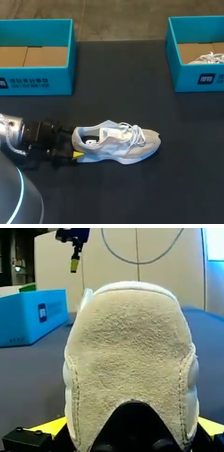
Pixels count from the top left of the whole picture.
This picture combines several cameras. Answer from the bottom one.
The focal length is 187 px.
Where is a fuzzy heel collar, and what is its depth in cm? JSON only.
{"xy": [129, 353], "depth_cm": 9.1}
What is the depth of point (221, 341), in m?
0.402
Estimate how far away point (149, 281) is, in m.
2.207
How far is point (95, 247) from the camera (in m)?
2.196
